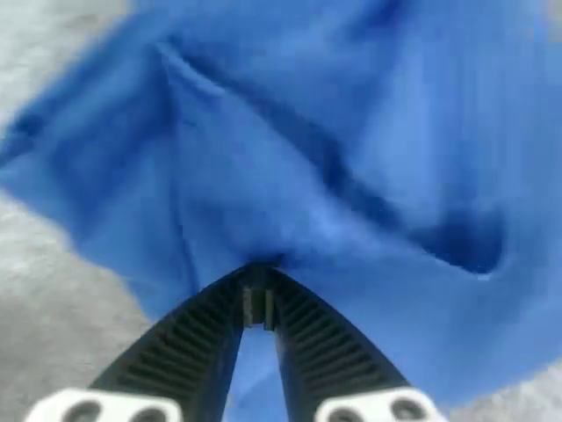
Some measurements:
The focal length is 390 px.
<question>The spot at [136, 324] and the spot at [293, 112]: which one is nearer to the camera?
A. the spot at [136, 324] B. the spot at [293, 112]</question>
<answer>B. the spot at [293, 112]</answer>
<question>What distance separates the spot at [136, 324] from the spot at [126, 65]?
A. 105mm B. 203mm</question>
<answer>A. 105mm</answer>
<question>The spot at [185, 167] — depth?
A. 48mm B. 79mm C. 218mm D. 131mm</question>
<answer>D. 131mm</answer>
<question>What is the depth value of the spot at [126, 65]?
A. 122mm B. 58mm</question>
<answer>A. 122mm</answer>
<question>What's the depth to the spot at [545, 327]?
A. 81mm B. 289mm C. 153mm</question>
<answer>C. 153mm</answer>
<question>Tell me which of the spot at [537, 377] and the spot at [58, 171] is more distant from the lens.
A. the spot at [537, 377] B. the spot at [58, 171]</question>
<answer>A. the spot at [537, 377]</answer>
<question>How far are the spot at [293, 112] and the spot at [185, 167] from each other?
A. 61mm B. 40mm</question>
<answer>B. 40mm</answer>
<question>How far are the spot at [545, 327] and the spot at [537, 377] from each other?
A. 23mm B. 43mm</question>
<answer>B. 43mm</answer>
